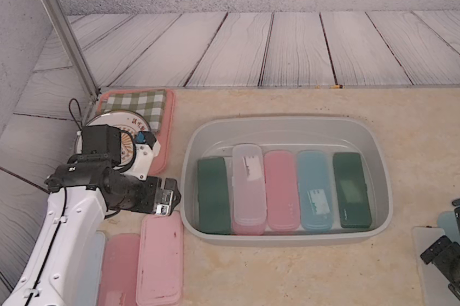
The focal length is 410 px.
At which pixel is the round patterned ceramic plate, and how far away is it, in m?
(127, 123), 1.121 m
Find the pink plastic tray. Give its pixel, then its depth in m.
(169, 96), 1.208 m
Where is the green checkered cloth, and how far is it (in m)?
(151, 105), 1.175 m
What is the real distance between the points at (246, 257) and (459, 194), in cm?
53.2
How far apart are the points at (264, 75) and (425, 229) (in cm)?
60.7
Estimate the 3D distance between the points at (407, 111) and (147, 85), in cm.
77.9
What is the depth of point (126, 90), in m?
1.242
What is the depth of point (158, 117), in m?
1.146
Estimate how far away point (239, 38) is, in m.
1.137
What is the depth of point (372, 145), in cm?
99.4
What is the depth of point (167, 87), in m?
1.265
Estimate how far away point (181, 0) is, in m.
1.056
